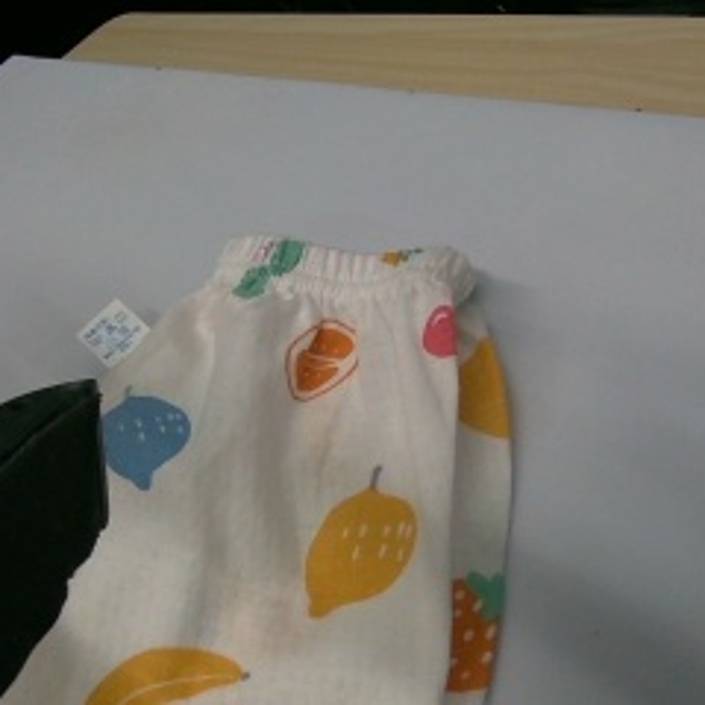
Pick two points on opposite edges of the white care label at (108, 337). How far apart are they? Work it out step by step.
Physical span ~ 2.0 cm
Edges: (94, 352), (131, 315)
Span in pixels = sqrt((131 - 94)**2 + (352 - 315)**2) = 52 px
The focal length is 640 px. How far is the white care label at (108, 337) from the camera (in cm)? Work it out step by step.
Distance from the camera = focal length * physical span / span in pixels = 640 * 2.0 / 52 = 24.6 cm
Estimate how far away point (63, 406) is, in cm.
7.2
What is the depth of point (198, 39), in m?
0.476
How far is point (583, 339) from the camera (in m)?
0.185
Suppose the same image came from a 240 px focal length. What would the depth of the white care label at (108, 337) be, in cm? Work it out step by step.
Distance from the camera = focal length * physical span / span in pixels = 240 * 2.0 / 52 = 9.2 cm
